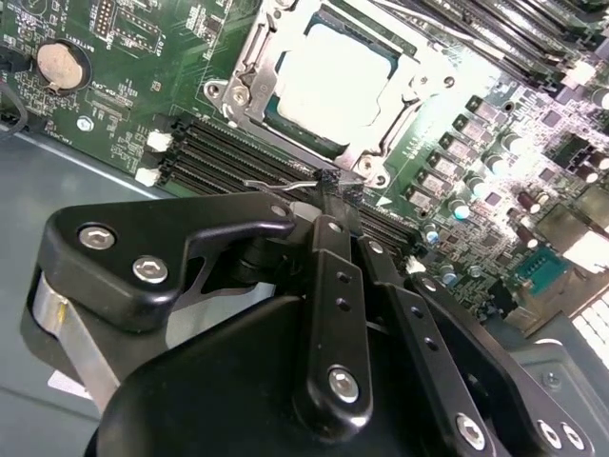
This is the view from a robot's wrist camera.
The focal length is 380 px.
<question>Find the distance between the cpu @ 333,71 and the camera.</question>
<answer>0.164 m</answer>
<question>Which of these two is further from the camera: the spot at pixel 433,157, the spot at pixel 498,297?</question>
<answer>the spot at pixel 498,297</answer>
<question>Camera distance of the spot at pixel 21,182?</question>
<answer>0.164 m</answer>
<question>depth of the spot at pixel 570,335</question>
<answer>0.190 m</answer>
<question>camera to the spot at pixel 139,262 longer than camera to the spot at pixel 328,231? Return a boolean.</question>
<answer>false</answer>
